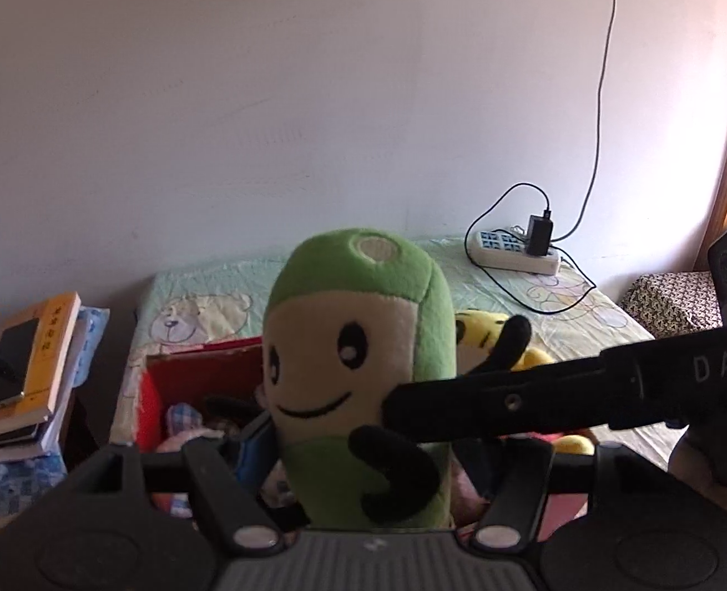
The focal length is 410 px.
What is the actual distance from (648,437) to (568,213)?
2.132 ft

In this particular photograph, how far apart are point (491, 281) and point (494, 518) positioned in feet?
2.134

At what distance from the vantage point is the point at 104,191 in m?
0.572

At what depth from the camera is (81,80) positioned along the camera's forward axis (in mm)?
467

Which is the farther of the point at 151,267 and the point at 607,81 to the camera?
the point at 607,81

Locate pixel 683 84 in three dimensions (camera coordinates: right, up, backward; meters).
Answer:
(0.890, 0.617, -0.786)

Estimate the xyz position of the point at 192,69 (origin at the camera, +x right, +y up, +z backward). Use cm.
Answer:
(-26.5, 35.0, -52.8)

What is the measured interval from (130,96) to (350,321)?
624 millimetres

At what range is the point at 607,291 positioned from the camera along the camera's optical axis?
3.564ft

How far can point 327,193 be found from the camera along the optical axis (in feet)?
2.322

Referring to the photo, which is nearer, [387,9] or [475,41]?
[387,9]

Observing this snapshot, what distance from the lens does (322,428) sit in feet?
0.380

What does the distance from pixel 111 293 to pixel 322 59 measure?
0.546 meters

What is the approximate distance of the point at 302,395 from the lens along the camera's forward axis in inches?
4.71

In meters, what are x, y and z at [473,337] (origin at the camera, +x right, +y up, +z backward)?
(0.080, -0.030, -0.292)

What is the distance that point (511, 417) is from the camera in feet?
0.314

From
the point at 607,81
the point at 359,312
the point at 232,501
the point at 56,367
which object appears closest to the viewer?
the point at 232,501

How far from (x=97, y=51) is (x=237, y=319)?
0.488m

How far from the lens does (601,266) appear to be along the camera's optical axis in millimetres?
1023

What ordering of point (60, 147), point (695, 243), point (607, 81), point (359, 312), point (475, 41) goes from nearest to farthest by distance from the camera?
point (359, 312) → point (60, 147) → point (475, 41) → point (607, 81) → point (695, 243)

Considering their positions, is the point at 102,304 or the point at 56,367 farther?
the point at 102,304

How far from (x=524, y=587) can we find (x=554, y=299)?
2.182ft

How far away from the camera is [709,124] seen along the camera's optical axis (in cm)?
88.6
